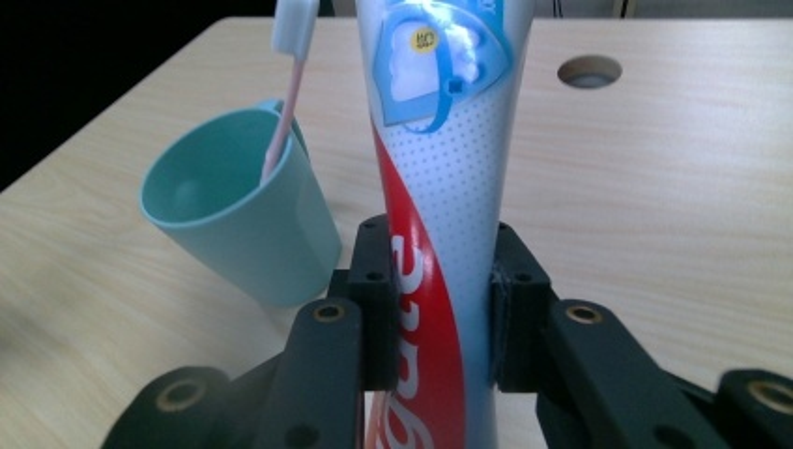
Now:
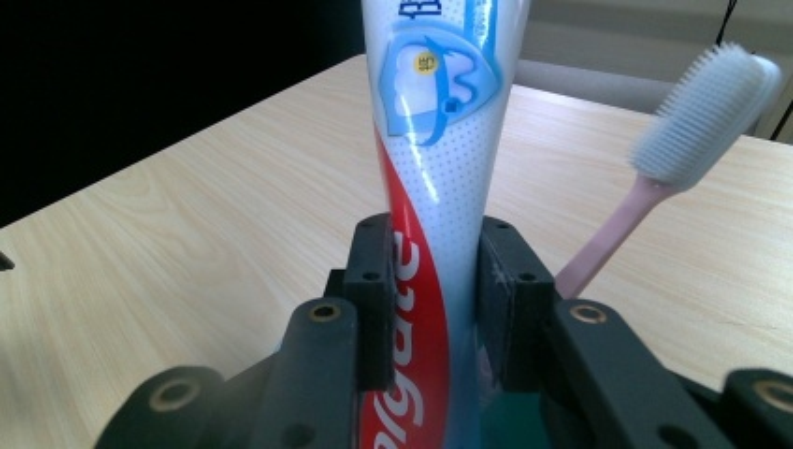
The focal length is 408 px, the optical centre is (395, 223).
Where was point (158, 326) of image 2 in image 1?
[90, 269]
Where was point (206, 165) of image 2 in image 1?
[100, 151]
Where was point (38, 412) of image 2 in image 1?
[16, 344]
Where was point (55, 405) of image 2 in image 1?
[27, 336]
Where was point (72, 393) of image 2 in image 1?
[37, 327]
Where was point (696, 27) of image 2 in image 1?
out of view
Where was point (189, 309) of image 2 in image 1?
[112, 252]
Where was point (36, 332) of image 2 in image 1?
out of view
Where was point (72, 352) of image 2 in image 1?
[28, 305]
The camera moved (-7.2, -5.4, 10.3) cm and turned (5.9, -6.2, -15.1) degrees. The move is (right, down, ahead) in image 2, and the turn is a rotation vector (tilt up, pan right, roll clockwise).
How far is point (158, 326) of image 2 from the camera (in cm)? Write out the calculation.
Same point in image 1: (90, 269)
Lens distortion: small
With the camera's turn undone = (90, 269) rotated by (-5.9, 6.2, 15.1) degrees = (145, 236)
Disparity in y = 236 - 326 = -90 px
Pixels from centre = 236 - 223 = 13 px
Depth = (focal length * move down - pixels from centre * move ahead) / disparity = (408 * (-5.4) - 13 * 10.3) / (-90) = (-2203.2 - 133.9) / (-90) = -2337.1 / (-90) = 26.0 cm
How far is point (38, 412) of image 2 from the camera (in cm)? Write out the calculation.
Same point in image 1: (16, 344)
Lens distortion: small
With the camera's turn undone = (16, 344) rotated by (-5.9, 6.2, 15.1) degrees = (62, 285)
Disparity in y = 285 - 412 = -127 px
Pixels from centre = 285 - 223 = 62 px
Depth = (focal length * move down - pixels from centre * move ahead) / disparity = (408 * (-5.4) - 62 * 10.3) / (-127) = (-2203.2 - 638.6) / (-127) = -2841.8 / (-127) = 22.4 cm
